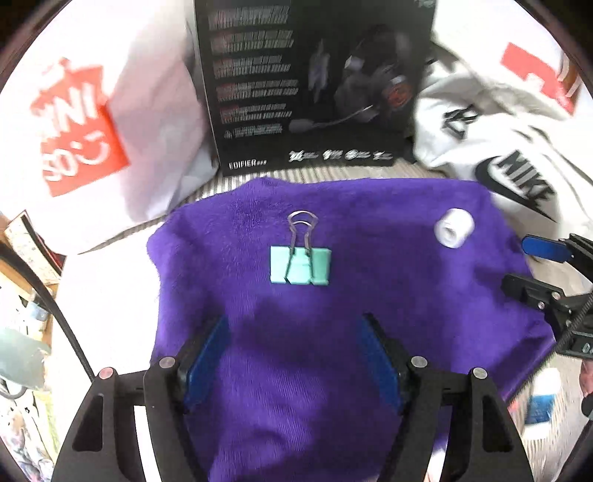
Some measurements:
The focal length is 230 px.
(1) Tell me how far it is between the black headset box at (315,81) and the mint-green binder clip at (300,265).
[A] 6.1 inches
[B] 3.9 inches
[C] 9.5 inches
[D] 2.5 inches
Solution: A
(2) How far off is the purple fuzzy cloth at (315,370) from whoever took this picture?
[A] 5.3 inches
[B] 9.8 inches
Solution: A
(3) Pixel (251,449) vs pixel (171,267): is the first one nearer the camera?
[A] Yes
[B] No
Solution: A
(4) If you stretched a string from the purple fuzzy cloth at (315,370) straight to pixel (408,430), how long would it be?
[A] 1.4 inches
[B] 2.3 inches
[C] 3.8 inches
[D] 0.9 inches
Solution: C
(5) Give me the range from the camera to pixel (411,253).
[A] 14.5 inches
[B] 7.1 inches
Solution: B
